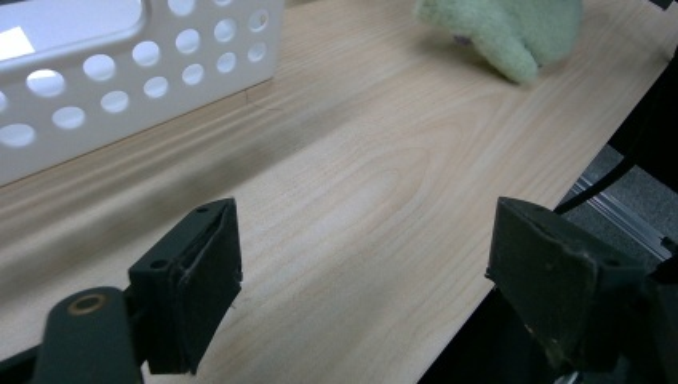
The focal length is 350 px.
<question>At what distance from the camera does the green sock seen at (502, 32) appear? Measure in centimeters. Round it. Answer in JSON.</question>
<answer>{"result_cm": 21}</answer>
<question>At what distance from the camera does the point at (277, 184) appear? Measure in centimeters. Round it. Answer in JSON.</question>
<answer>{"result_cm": 14}</answer>
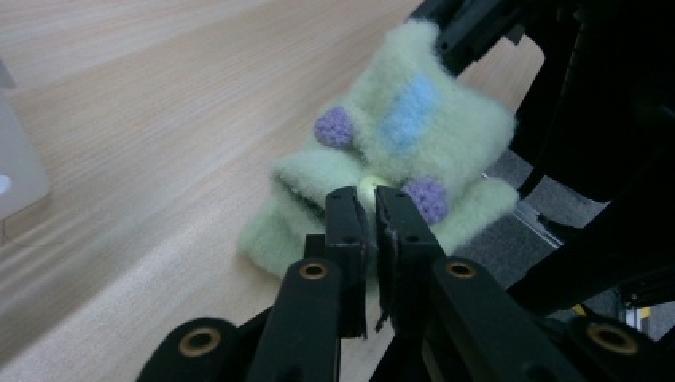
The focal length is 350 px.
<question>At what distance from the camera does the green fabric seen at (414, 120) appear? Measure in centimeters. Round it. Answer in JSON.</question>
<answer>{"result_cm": 11}</answer>
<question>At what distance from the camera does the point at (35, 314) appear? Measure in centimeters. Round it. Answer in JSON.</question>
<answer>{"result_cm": 11}</answer>
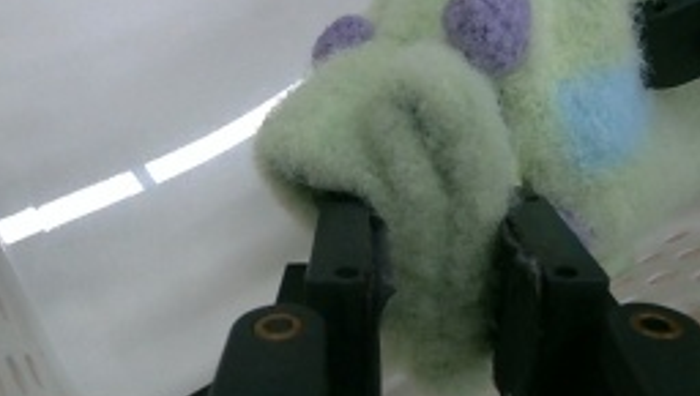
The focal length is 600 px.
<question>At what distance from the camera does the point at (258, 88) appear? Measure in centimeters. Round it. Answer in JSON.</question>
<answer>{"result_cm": 18}</answer>
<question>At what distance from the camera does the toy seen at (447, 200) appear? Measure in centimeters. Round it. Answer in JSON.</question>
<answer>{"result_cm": 9}</answer>
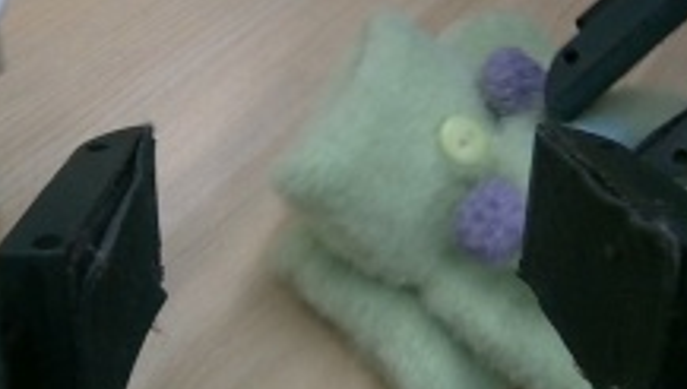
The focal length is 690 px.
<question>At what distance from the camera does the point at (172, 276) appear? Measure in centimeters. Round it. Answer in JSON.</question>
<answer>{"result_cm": 16}</answer>
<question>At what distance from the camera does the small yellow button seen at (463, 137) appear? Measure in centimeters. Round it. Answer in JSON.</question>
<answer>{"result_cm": 15}</answer>
